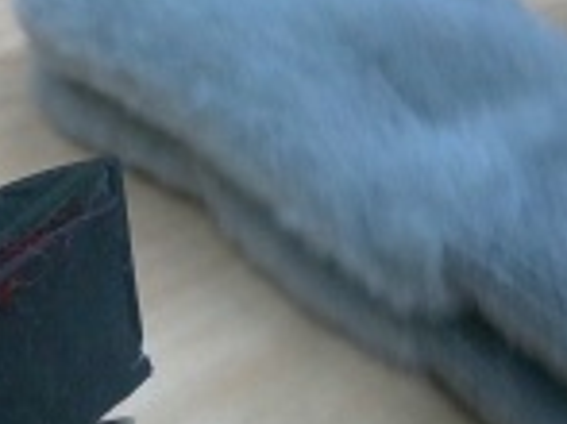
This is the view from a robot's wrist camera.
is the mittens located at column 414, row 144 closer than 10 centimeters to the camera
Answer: no
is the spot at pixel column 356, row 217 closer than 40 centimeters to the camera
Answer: yes
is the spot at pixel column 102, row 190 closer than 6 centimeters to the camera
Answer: no
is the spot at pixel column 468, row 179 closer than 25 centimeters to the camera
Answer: yes
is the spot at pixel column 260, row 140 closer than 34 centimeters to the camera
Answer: yes
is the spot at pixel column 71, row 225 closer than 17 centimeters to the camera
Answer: yes
